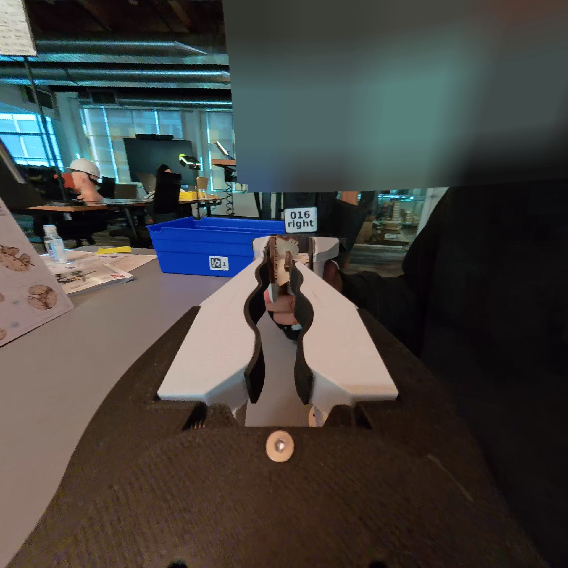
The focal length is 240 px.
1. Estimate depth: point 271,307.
26.6 centimeters
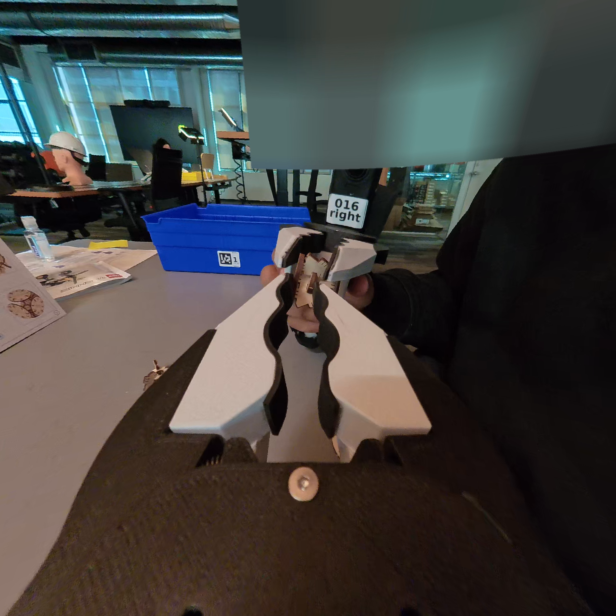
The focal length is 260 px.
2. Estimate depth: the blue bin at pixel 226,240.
46.1 centimeters
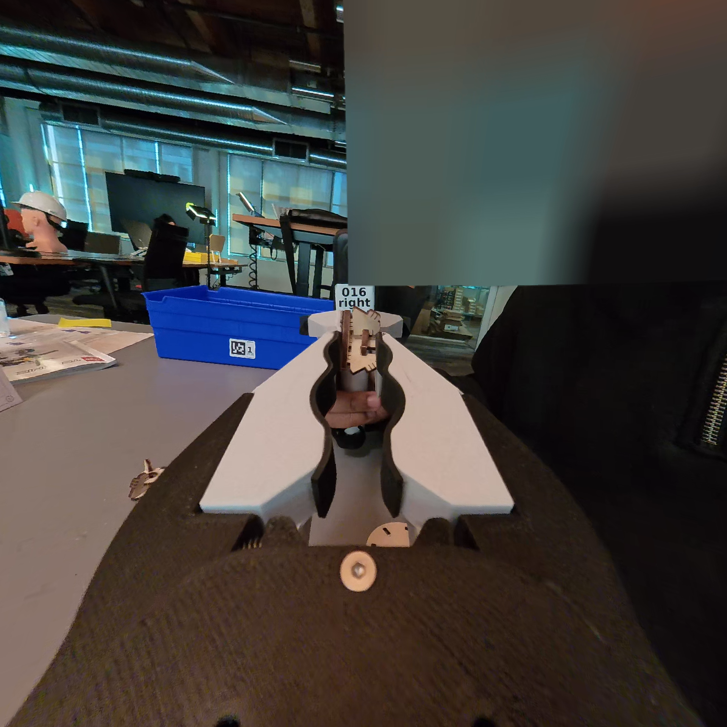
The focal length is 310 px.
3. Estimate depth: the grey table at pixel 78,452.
26.0 centimeters
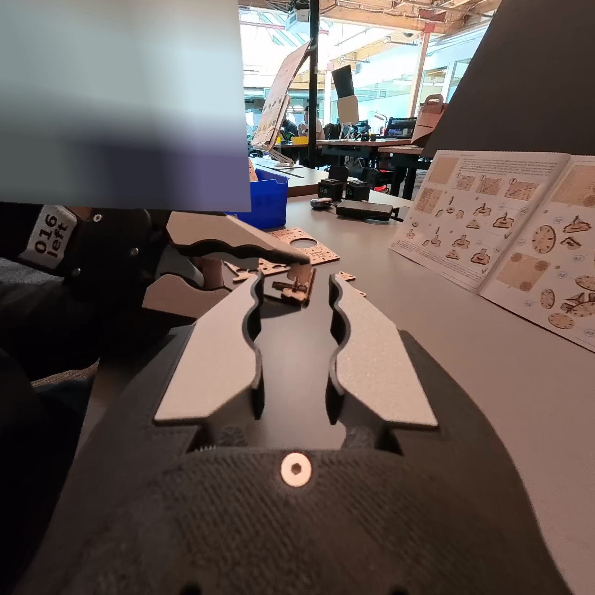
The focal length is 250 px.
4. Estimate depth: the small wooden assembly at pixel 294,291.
15.3 centimeters
